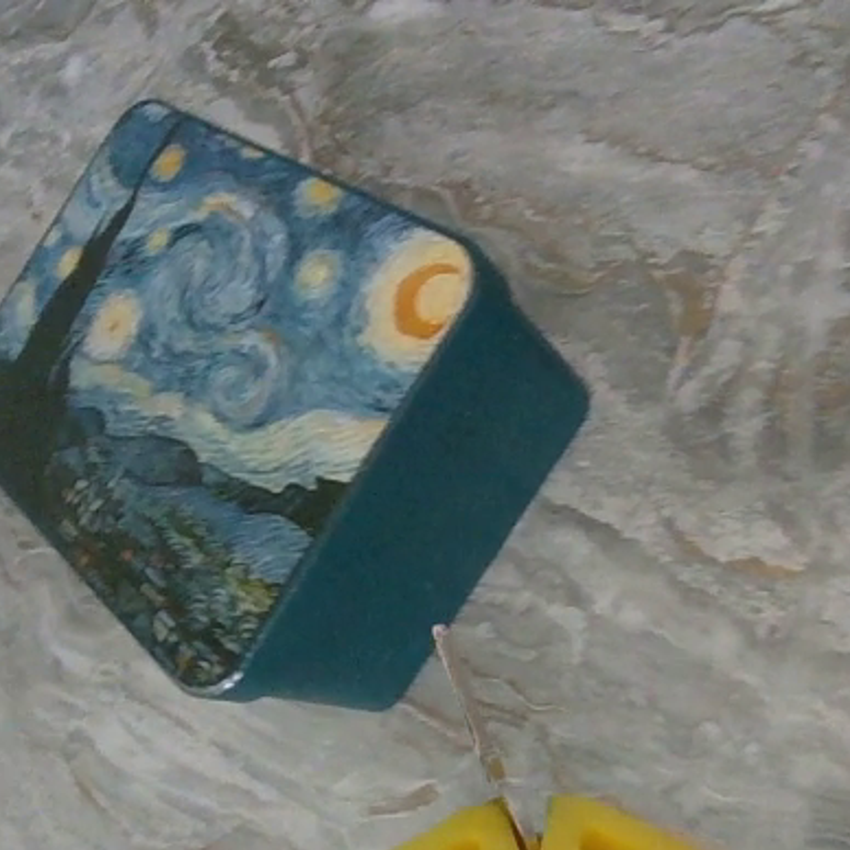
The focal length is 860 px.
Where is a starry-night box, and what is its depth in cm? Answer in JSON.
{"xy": [277, 472], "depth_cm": 21.0}
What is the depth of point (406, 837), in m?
0.252
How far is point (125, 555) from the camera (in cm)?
22.6
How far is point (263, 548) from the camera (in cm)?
20.5
